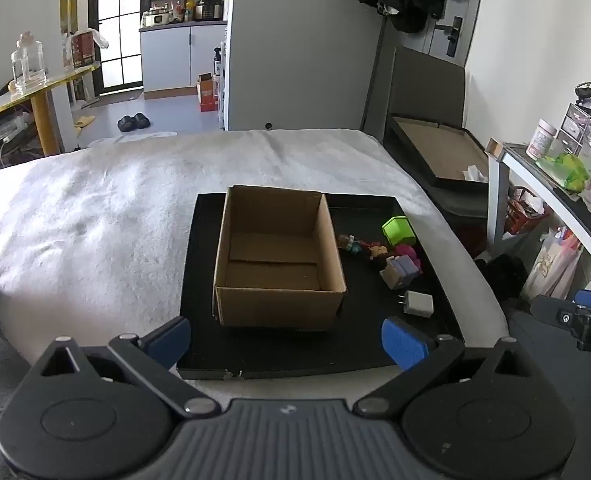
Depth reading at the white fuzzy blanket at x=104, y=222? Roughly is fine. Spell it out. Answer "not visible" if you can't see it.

five hundred thirteen millimetres

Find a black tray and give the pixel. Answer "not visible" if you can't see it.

x=370, y=353

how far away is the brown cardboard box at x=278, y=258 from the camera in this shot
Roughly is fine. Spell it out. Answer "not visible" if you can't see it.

four hundred eighty-four millimetres

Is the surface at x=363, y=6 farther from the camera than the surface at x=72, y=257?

yes

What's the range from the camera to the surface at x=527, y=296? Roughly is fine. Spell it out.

six hundred seventy-nine millimetres

